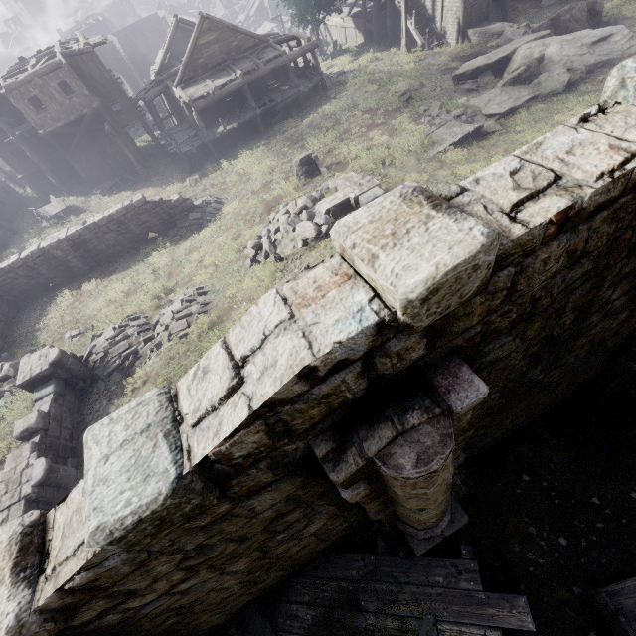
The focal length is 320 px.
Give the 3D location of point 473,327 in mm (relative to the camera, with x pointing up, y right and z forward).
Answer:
(-69, 1143, 2338)

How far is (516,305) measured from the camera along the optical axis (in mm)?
2432

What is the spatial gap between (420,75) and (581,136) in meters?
29.4

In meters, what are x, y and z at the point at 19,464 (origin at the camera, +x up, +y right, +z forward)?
(-4.30, -8.75, 9.32)

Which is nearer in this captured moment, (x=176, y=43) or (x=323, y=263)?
(x=323, y=263)

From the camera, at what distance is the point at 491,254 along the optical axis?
1.66m

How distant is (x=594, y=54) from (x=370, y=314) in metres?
26.5

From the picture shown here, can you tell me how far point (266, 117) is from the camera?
29031 millimetres

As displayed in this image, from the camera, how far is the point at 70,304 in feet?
58.3

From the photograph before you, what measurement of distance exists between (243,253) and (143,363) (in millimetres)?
6465

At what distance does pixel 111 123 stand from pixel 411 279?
35741 millimetres

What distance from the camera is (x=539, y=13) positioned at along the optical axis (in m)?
28.1

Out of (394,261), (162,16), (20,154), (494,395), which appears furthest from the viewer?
(162,16)

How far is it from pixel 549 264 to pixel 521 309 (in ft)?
1.41

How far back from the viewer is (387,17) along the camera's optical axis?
31328mm

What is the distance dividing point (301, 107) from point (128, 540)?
32.8m

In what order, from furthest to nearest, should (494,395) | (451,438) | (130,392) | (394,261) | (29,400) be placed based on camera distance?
(29,400) → (130,392) → (494,395) → (451,438) → (394,261)

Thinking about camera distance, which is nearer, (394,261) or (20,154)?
(394,261)

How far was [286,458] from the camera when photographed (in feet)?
7.68

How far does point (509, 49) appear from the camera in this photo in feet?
66.1

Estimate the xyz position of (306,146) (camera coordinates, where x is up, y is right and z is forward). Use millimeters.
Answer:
(11809, -787, 21906)

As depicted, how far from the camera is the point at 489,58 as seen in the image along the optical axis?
20719 mm

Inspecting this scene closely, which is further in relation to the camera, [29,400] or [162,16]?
[162,16]
